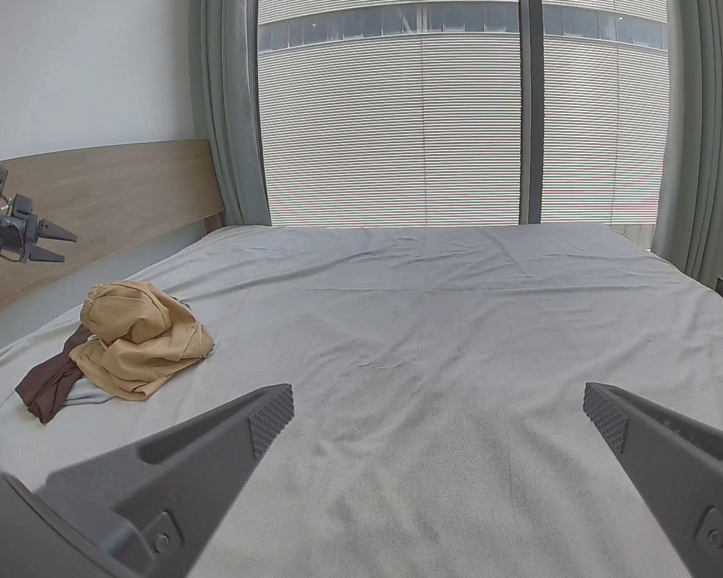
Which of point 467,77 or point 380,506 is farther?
point 467,77

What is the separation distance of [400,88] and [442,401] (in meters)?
1.414

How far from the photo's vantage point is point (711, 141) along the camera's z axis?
0.755 meters

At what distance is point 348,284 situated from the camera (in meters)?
0.924

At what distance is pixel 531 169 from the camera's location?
1.217 meters

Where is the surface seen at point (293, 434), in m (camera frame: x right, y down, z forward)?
(-0.107, 0.218, 0.471)

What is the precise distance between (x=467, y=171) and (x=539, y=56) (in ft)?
2.153

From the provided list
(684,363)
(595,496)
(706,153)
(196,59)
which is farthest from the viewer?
(196,59)

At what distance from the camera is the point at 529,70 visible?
1.037m

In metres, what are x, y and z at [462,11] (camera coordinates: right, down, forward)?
(0.422, -1.316, 1.081)

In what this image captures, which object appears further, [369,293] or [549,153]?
[549,153]

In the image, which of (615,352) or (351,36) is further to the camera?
(351,36)

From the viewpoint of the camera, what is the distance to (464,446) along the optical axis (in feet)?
1.303

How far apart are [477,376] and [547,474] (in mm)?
208

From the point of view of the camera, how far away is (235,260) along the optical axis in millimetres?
1196

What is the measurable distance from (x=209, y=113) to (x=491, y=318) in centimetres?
163.5

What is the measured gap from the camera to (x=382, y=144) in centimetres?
145.0

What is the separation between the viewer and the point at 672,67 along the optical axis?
0.735 m

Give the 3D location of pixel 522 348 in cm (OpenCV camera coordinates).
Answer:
(30.1, 12.3, 55.2)

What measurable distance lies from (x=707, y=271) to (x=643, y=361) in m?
1.354

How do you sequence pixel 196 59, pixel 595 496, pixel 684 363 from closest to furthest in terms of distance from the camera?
pixel 595 496, pixel 684 363, pixel 196 59

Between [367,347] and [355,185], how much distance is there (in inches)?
44.23

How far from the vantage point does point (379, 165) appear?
1.496 metres
